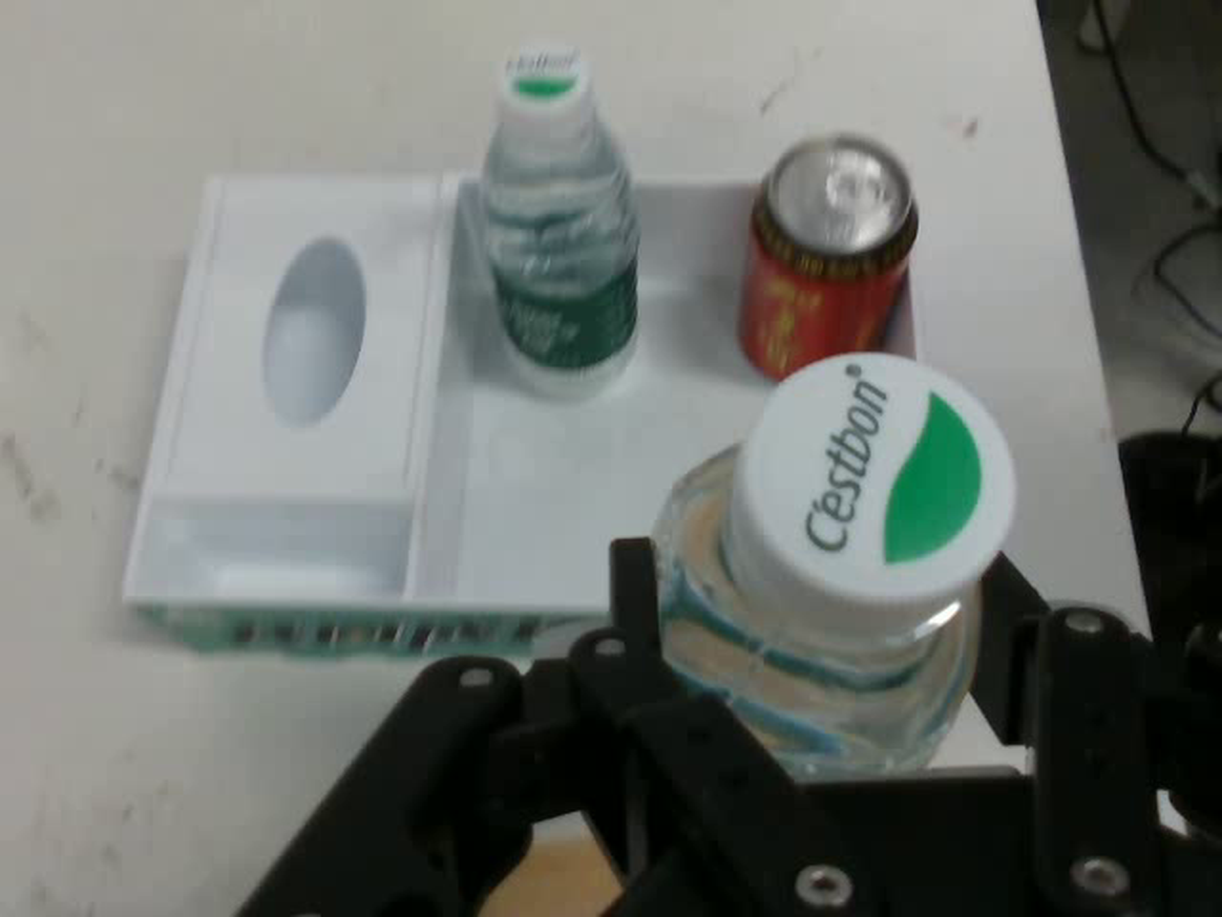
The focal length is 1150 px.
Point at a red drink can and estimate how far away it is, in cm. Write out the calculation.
Position in the image: (833, 214)
Edges: (749, 249), (905, 267)
Size in pixels = sqrt((905 - 749)^2 + (267 - 249)^2) = 157 px
Real size ≈ 6.0 cm
Distance from the camera = focal length * real size / size in pixels = 1150 * 6.0 / 157 = 43.9 cm
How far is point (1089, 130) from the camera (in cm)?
130.2
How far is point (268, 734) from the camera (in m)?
0.475
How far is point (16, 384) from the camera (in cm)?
54.3
